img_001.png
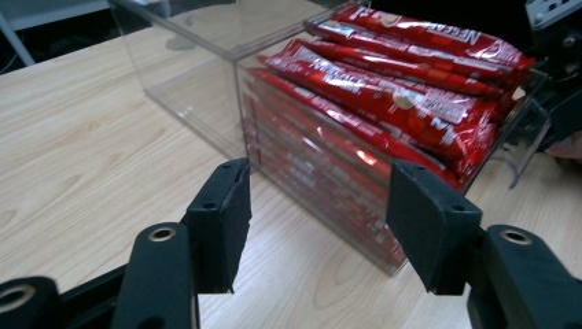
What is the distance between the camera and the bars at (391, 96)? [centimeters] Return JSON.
{"result_cm": 16.1}
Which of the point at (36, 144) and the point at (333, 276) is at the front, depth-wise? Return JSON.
{"result": "point at (333, 276)"}
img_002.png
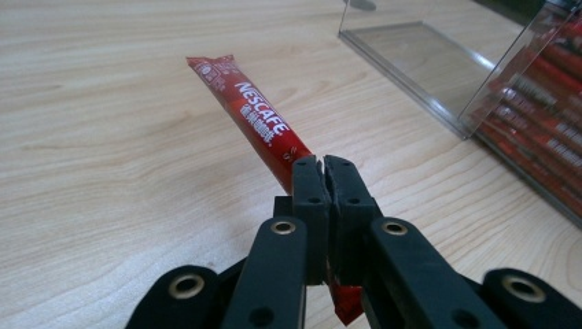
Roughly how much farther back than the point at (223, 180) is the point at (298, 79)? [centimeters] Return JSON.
{"result_cm": 8.5}
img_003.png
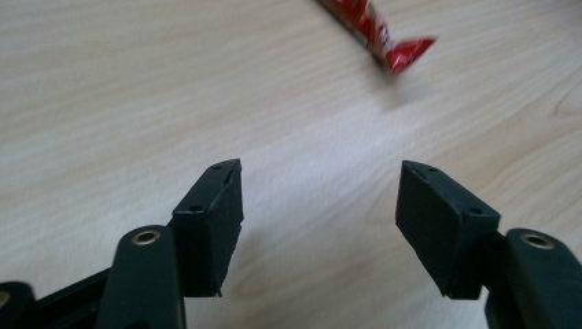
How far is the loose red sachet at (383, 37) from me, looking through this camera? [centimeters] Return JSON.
{"result_cm": 16.2}
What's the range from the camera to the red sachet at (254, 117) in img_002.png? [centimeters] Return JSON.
{"result_cm": 14.5}
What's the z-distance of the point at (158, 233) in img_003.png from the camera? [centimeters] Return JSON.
{"result_cm": 6.8}
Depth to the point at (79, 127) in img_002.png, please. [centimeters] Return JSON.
{"result_cm": 19.1}
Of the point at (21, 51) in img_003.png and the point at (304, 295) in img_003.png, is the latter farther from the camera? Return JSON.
{"result": false}
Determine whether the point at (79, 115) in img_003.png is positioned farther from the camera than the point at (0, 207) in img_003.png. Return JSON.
{"result": true}
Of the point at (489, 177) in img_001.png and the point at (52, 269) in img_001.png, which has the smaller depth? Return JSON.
{"result": "point at (52, 269) in img_001.png"}
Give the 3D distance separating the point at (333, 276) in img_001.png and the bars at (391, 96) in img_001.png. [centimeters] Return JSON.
{"result_cm": 12.4}
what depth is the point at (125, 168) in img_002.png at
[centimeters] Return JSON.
{"result_cm": 17.7}
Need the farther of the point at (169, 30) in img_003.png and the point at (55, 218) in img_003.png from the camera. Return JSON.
{"result": "point at (169, 30) in img_003.png"}
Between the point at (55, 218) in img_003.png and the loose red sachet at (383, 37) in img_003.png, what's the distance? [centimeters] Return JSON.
{"result_cm": 17.6}
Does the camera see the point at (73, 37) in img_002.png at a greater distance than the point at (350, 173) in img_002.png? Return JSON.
{"result": true}
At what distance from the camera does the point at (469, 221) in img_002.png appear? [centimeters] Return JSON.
{"result_cm": 19.4}
